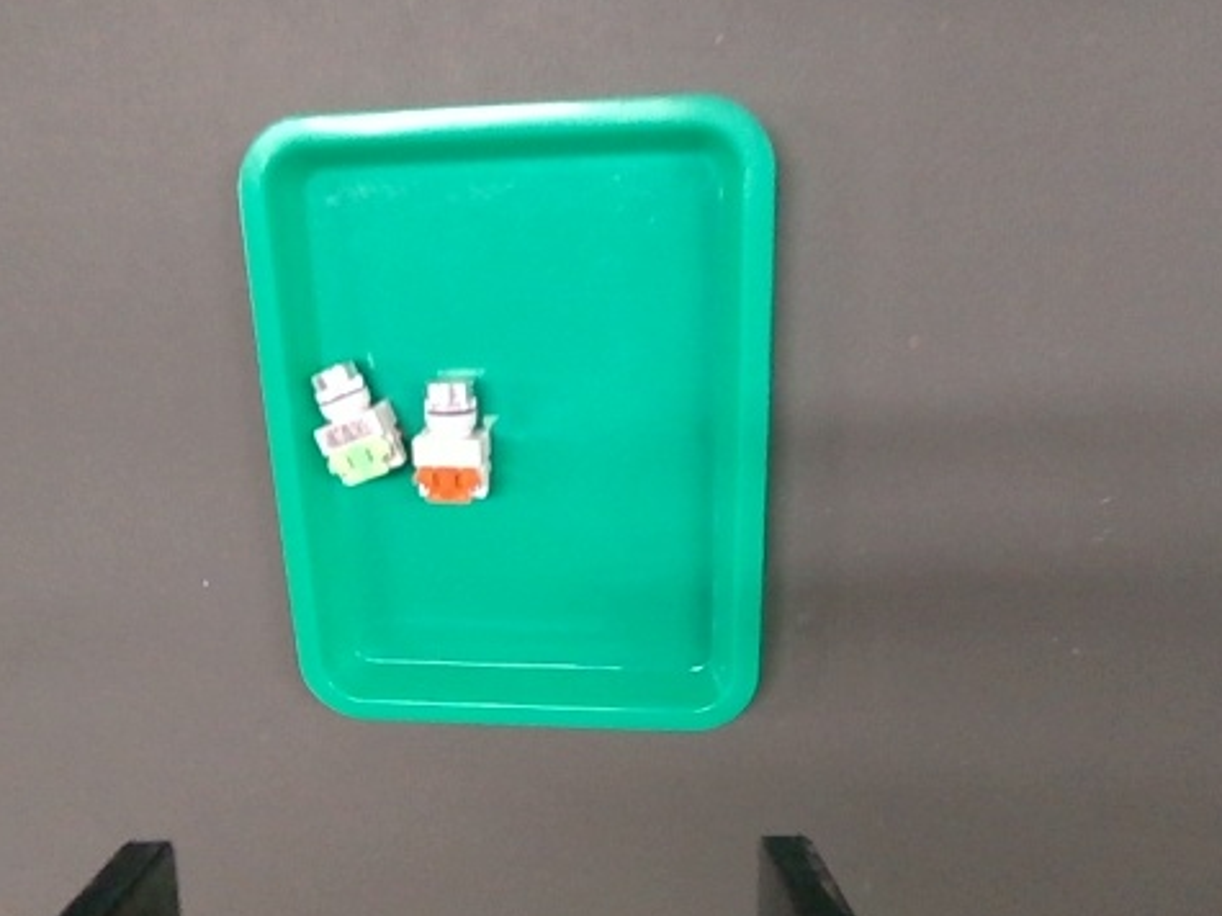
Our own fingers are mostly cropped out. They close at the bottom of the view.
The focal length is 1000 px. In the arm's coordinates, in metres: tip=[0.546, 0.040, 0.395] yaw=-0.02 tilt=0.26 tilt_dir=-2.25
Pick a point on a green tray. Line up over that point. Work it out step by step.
Green tray: pixel (569, 253)
Spot straight below the gripper: (633, 432)
Offset right in the image ~ -0.033 m
Offset up in the image ~ 0.094 m
Image right, in the arm's axes = (cos(yaw), sin(yaw)) = (cos(-0.02), sin(-0.02)) = (1.000, -0.020)
Image up, in the arm's axes = (-sin(yaw), cos(yaw)) = (0.020, 1.000)
Move = offset right * image right + offset up * image up = -0.033 * (1.000, -0.020) + 0.094 * (0.020, 1.000) = (-0.031, 0.095) m
Target = tip + move = (0.546, 0.040) + (-0.031, 0.095) = (0.515, 0.135) m
Distance to move = sqrt((-0.031)**2 + 0.095**2) = 0.100 m
Already lined up (within 0.02 m)? 0.100 >= 0.02, so no
